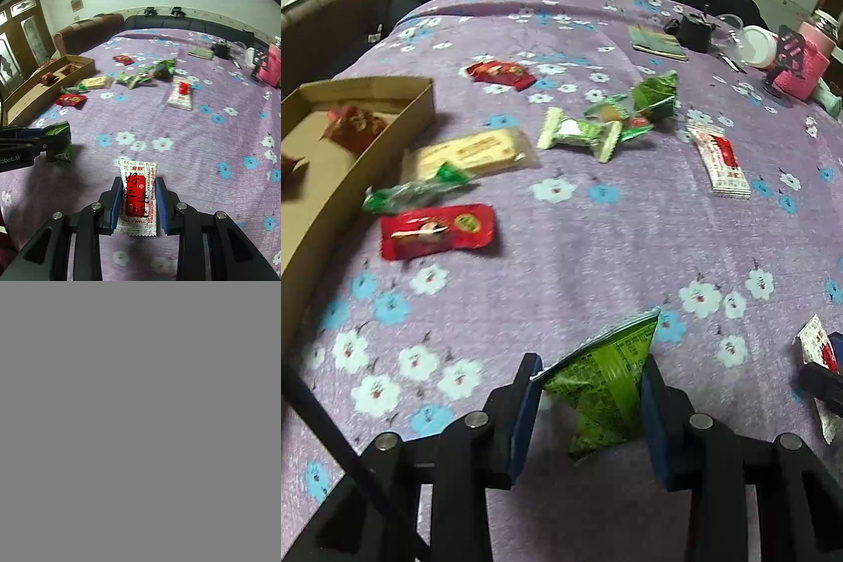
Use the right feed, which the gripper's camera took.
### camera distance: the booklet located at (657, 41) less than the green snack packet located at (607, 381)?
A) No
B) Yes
A)

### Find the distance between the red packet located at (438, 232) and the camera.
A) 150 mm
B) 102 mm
A)

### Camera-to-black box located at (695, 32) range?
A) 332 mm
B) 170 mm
A)

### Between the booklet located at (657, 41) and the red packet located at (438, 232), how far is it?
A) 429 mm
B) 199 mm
A)

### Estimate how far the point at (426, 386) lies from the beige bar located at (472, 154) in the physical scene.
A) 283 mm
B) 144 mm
B)

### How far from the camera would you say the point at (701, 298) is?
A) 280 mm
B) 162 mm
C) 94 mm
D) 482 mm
B)

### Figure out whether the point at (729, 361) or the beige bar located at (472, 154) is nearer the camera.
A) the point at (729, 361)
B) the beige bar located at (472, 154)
A)

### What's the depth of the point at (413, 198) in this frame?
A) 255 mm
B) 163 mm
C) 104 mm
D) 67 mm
B)

